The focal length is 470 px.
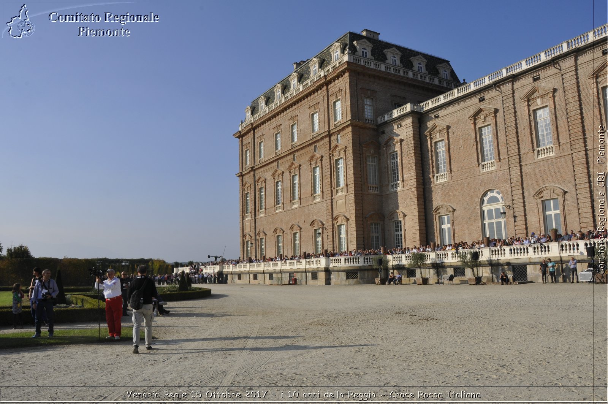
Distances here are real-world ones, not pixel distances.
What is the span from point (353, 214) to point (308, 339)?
28228 millimetres

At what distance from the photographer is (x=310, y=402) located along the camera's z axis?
5664 millimetres

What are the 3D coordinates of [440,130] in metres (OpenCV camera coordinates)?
(10.26, -5.35, 35.22)

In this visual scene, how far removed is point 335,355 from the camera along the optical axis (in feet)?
27.1

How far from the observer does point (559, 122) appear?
27453 millimetres

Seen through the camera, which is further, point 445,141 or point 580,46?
point 445,141

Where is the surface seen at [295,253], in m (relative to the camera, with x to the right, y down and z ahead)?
(-0.86, 5.13, 46.75)

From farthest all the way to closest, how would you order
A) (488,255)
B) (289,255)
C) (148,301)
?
(289,255), (488,255), (148,301)

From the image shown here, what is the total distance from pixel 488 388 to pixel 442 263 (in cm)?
2357

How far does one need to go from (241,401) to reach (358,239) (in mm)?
32481

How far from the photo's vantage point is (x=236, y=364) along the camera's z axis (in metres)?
7.93

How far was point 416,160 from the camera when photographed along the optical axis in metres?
36.2

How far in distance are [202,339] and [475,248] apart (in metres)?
20.5

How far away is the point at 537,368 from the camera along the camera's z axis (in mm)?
6691

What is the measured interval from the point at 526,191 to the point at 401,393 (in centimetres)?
2662

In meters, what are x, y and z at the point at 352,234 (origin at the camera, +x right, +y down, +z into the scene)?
(3.94, 2.65, 38.34)

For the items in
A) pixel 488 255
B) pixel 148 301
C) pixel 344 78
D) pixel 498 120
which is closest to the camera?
pixel 148 301

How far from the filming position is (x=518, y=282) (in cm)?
2378

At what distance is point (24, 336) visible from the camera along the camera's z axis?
11922 millimetres

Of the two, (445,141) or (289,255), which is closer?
(445,141)

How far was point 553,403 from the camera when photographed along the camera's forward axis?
5.19 metres

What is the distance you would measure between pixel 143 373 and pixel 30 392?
1565 millimetres

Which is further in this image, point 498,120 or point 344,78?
point 344,78
